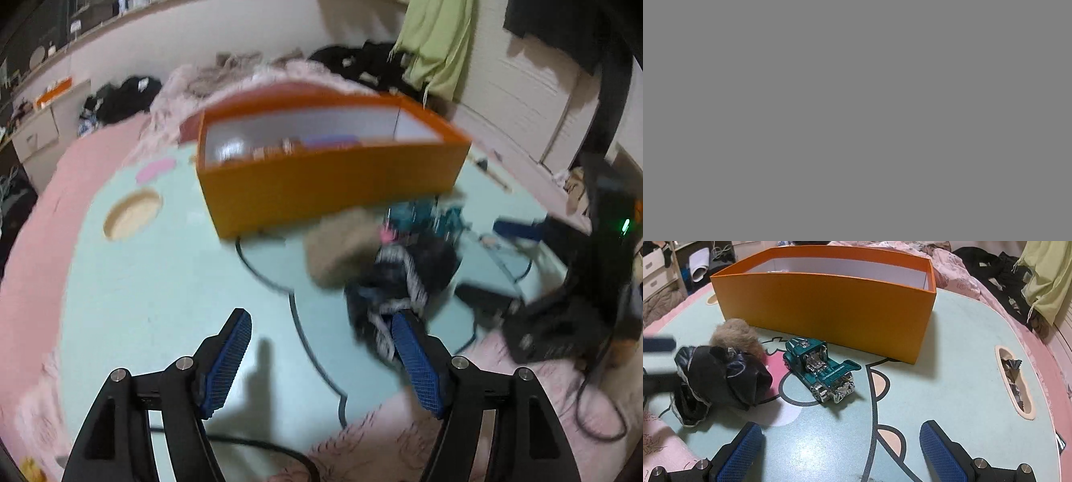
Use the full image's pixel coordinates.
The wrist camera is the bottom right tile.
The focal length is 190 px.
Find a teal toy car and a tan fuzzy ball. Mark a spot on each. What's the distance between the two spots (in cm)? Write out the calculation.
Teal toy car: at (822, 369), depth ≈ 13.6 cm
Tan fuzzy ball: at (737, 336), depth ≈ 14.8 cm
Difference across the image ≈ 8.2 cm
Depth difference = 14.8 − 13.6 = 1.2 cm
Total distance = √(difference across the image² + depth difference²) = √(8.2² + 1.2²) = 8.3 cm
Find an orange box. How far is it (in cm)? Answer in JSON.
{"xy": [825, 307], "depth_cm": 15.3}
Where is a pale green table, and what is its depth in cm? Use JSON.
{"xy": [957, 356], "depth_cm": 16.5}
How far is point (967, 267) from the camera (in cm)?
81.6
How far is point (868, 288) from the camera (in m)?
0.12
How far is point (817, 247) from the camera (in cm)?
23.4
